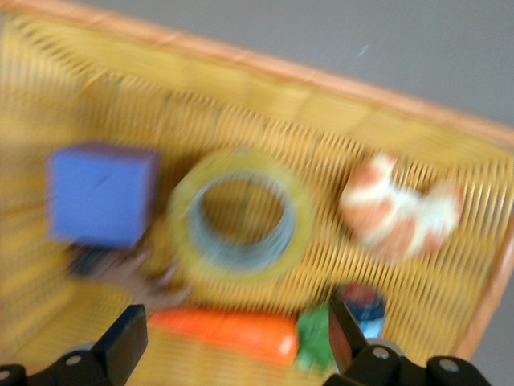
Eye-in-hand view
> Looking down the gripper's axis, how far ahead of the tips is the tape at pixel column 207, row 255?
8.4cm.
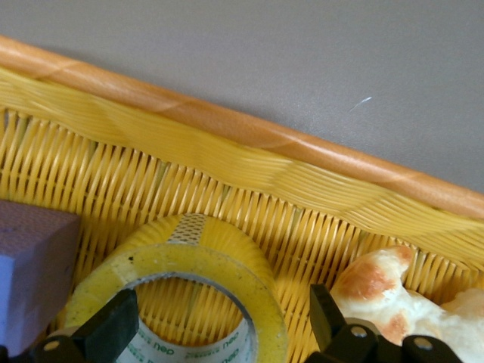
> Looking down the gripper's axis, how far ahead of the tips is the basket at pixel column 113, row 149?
2.3cm.
